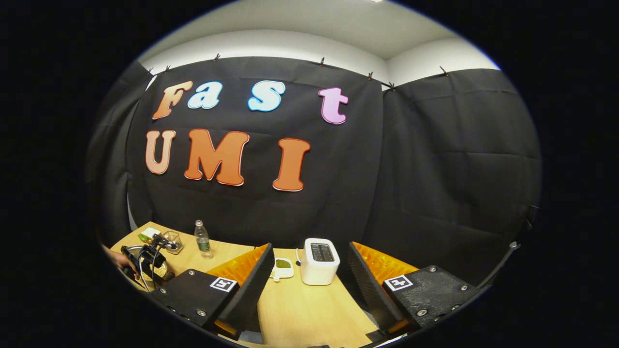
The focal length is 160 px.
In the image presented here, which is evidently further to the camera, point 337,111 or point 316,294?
point 337,111

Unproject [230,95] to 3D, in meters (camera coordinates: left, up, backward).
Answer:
(0.407, 0.472, -0.608)

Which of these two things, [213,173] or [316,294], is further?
[213,173]

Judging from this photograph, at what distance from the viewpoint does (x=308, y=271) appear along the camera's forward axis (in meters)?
0.474

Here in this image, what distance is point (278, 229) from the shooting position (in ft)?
2.640

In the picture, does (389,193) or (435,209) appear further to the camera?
(389,193)

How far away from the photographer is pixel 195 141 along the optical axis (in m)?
0.582

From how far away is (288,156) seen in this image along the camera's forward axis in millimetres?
724

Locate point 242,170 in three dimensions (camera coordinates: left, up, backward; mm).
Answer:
(320, 39, -681)

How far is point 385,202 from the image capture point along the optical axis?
0.820m

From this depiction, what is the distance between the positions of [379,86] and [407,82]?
20.9cm

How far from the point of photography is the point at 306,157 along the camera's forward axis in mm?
759

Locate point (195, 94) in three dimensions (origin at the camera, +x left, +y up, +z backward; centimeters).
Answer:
(64.2, 53.1, -55.7)

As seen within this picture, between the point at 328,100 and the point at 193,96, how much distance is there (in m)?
0.765

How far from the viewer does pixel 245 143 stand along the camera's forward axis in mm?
654

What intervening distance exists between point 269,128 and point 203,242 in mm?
665

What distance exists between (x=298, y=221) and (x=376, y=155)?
24.55 inches

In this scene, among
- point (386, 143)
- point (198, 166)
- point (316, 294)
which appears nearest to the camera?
point (316, 294)

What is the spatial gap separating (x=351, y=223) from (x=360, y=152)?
0.483 meters

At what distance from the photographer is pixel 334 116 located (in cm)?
74.2

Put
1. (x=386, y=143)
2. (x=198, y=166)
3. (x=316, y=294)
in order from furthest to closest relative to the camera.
(x=386, y=143) > (x=198, y=166) > (x=316, y=294)

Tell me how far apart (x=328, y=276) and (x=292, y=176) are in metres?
0.542

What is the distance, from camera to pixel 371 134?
83.1cm
